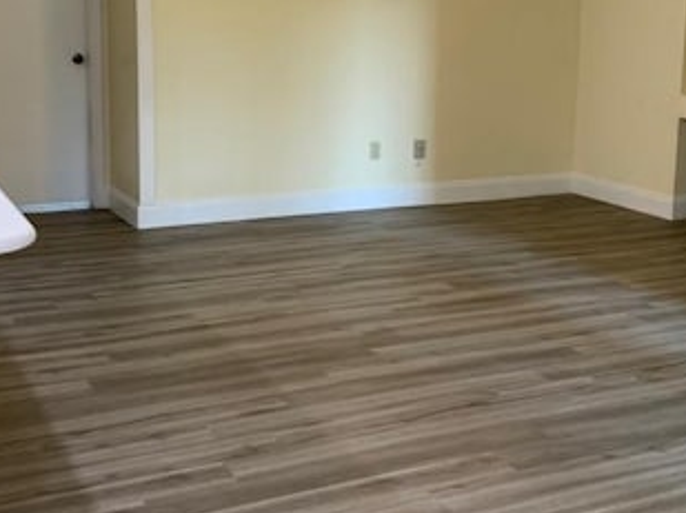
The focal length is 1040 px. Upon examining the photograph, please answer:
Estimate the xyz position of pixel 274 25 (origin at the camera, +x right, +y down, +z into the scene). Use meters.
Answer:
(-0.41, -1.36, 6.06)

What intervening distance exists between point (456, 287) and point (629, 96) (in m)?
2.55

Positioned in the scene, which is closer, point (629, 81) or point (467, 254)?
point (467, 254)

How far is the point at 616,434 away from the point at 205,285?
2.24m

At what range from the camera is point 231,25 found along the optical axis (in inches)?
235

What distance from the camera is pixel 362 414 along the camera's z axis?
11.1 ft

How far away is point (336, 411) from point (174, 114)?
9.90ft

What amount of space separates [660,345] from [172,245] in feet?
8.87

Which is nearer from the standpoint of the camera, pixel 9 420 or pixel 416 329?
pixel 9 420

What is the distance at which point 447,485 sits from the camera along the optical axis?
9.51ft

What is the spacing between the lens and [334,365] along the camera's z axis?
3812 millimetres

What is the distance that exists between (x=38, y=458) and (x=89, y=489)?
0.27m

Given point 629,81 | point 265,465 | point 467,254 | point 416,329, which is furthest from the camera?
point 629,81

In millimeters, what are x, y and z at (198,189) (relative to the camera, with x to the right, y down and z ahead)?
(-844, -395, 6133)

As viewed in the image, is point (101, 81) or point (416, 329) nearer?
point (416, 329)

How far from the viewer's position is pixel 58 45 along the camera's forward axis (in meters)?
6.32

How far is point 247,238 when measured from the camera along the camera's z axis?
228 inches

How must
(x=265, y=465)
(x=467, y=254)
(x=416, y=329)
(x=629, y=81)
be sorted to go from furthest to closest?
(x=629, y=81), (x=467, y=254), (x=416, y=329), (x=265, y=465)

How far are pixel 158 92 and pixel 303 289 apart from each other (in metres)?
1.76

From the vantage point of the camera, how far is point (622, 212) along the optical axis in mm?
6660

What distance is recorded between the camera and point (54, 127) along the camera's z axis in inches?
253

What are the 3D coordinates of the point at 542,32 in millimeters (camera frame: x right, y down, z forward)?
(1344, -1507, 6836)

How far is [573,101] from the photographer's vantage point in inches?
279
